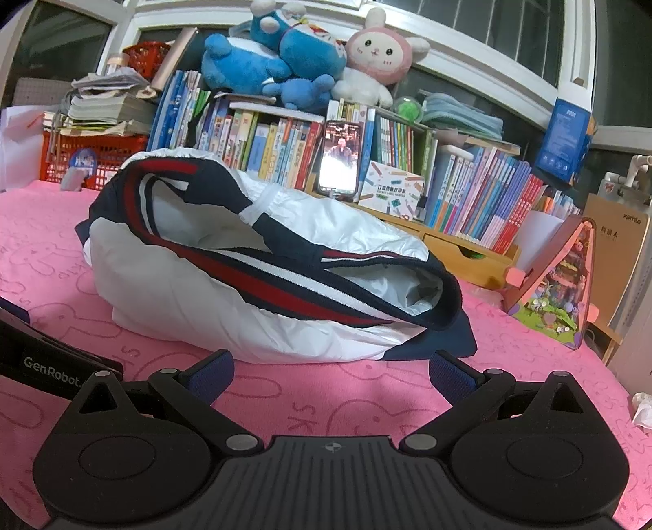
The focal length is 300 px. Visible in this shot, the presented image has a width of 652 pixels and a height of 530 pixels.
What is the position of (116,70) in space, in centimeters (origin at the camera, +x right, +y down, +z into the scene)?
(-43.0, -41.5, 38.3)

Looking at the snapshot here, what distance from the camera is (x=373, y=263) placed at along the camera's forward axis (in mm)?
252

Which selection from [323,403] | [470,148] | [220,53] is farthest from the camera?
[470,148]

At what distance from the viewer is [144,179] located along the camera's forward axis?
0.247 metres

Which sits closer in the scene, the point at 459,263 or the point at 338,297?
the point at 338,297

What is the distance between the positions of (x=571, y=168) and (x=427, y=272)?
1.900ft

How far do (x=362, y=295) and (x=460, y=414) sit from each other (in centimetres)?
17.7

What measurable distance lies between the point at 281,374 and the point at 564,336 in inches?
20.67

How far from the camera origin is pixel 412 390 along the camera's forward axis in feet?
0.817

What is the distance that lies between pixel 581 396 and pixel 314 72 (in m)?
0.651

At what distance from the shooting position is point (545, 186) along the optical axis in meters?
0.566

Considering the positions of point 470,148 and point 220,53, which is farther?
point 470,148

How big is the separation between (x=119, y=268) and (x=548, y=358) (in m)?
0.540

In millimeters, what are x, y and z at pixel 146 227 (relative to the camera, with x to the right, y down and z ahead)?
(-167, -46, 235)

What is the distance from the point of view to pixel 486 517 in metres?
0.033

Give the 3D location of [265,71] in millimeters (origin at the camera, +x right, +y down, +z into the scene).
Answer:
(-135, -419, 503)

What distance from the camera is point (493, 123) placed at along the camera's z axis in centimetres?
60.0

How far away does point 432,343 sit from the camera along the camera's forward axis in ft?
0.961

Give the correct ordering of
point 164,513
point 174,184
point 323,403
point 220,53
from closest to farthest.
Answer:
point 164,513
point 323,403
point 174,184
point 220,53

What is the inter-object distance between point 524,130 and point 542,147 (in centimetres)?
17.9

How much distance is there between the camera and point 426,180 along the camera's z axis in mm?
601

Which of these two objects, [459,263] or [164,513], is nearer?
[164,513]

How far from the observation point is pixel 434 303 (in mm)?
269
